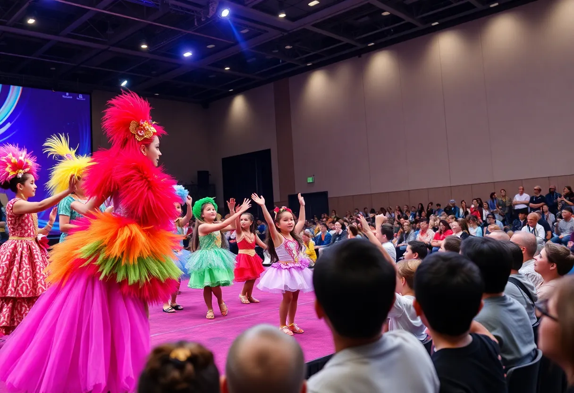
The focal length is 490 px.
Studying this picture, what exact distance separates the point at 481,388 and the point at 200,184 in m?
20.3

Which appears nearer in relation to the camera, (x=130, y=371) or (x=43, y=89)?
(x=130, y=371)

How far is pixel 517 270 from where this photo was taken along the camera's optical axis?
296cm

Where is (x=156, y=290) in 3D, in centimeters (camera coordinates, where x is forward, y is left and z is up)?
(280, 75, -54)

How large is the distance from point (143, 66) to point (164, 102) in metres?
3.16

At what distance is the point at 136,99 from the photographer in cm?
320

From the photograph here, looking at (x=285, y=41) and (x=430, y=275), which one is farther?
(x=285, y=41)

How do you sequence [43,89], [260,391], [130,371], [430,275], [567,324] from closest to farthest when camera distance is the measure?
[260,391] → [567,324] → [430,275] → [130,371] → [43,89]

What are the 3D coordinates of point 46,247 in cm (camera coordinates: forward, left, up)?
(432, 215, -45)

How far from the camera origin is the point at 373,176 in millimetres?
16734

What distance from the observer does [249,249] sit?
22.6ft

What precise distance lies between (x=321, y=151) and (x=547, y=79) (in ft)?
25.4

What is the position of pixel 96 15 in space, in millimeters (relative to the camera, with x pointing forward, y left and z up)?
(13398, 5258, 4984)

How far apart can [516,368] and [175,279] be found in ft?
6.19

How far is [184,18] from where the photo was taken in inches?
550

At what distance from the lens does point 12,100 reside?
45.7ft

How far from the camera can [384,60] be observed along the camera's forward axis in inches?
634

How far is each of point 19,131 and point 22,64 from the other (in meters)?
3.78

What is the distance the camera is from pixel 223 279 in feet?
18.3

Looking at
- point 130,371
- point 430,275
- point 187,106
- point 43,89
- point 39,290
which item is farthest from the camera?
point 187,106

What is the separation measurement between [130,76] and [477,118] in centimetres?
1244

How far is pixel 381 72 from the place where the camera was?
16172mm
